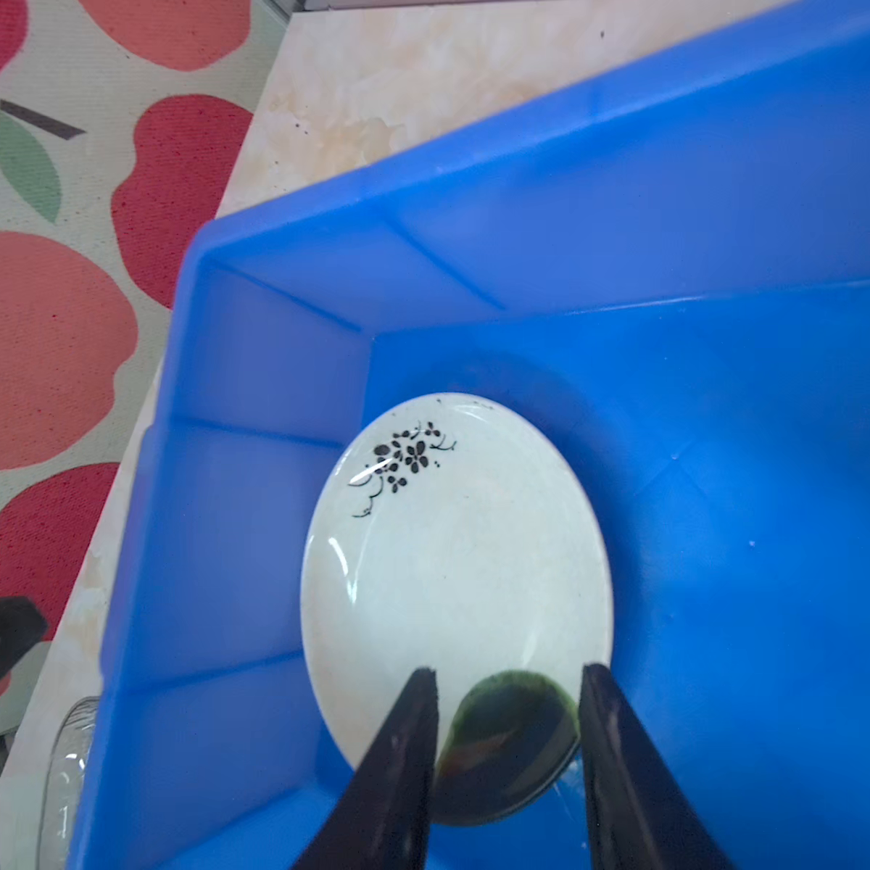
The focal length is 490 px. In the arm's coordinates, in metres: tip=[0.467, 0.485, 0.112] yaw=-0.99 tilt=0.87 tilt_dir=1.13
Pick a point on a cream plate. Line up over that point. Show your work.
Cream plate: at (458, 557)
Where the gripper would land: (642, 625)
Gap right in the picture ≈ -0.076 m
Gap up in the picture ≈ 0.022 m
Picture right, in the arm's axes = (cos(yaw), sin(yaw)) = (cos(-0.99), sin(-0.99)) = (0.549, -0.836)
Picture up, in the arm's axes = (-sin(yaw), cos(yaw)) = (0.836, 0.549)
Move = gap right × picture right + gap up × picture up = -0.076 × (0.549, -0.836) + 0.022 × (0.836, 0.549) = (-0.023, 0.076) m
Target = tip + move = (0.467, 0.485) + (-0.023, 0.076) = (0.444, 0.561) m
Distance to move = √((-0.023)² + 0.076²) = 0.079 m
Lined up before the move (within 0.02 m)? 0.079 ≥ 0.02, so no
